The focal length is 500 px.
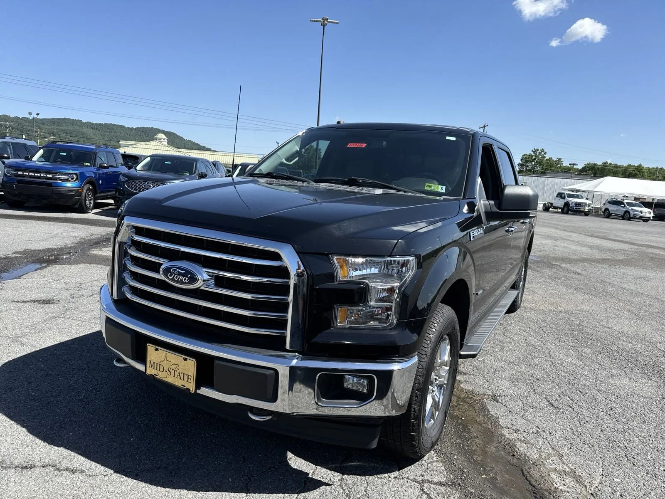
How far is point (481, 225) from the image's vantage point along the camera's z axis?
3439 mm

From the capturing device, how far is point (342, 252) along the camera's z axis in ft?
7.39

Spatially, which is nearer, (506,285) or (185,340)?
(185,340)

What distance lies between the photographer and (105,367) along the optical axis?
12.1 ft

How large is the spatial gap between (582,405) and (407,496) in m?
1.92

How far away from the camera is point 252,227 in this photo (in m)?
2.32

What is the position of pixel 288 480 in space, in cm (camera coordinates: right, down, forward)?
(-22, 118, 257)

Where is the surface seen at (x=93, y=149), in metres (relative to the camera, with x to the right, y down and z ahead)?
(-6.87, -2.86, 14.41)

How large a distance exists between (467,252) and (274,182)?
55.2 inches

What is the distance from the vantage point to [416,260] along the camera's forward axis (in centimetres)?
237

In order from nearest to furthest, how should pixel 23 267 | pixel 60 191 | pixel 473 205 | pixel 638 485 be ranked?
pixel 638 485
pixel 473 205
pixel 23 267
pixel 60 191

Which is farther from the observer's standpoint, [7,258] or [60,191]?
[60,191]

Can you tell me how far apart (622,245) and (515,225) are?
45.8ft

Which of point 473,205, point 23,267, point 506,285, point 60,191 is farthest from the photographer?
point 60,191

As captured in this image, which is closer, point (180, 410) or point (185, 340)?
point (185, 340)

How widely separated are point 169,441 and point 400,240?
5.73 feet

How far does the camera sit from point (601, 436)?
3.26 m

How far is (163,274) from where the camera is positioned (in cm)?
254

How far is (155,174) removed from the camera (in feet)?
42.2

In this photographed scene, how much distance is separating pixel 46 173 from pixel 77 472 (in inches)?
478

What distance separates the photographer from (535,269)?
9.97 m

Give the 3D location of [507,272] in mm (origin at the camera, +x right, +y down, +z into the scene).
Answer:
(1682, 225, 4812)

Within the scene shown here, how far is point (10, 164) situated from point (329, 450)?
1333 centimetres
